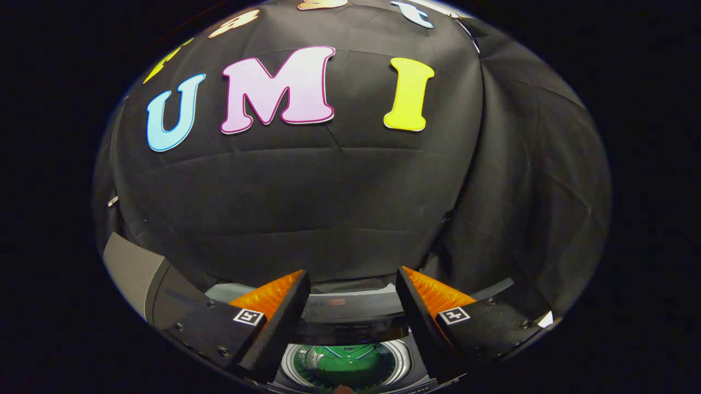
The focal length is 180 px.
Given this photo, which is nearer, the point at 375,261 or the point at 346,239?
the point at 346,239

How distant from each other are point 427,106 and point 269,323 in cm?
66.7

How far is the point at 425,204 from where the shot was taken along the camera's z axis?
675 mm

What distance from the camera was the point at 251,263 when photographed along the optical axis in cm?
68.2

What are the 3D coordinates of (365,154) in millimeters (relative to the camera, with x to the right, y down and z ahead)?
(35, -178, 532)

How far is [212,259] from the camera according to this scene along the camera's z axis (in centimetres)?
63.7

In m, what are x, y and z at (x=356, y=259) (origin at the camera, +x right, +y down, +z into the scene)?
(0.011, 0.284, 0.770)

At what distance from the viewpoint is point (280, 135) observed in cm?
45.3

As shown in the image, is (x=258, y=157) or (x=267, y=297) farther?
(x=258, y=157)

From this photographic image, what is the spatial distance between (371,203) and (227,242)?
61.8 cm

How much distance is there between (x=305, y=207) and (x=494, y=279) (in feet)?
2.67

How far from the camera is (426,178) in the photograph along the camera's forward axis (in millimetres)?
612

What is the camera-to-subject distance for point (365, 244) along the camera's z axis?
0.73m

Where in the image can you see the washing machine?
[350,320]

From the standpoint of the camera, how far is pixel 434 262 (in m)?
0.86

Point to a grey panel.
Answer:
[131,271]

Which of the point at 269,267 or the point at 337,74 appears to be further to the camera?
the point at 269,267

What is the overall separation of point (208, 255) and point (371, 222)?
80.3 centimetres

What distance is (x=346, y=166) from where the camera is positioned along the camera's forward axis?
0.54 metres
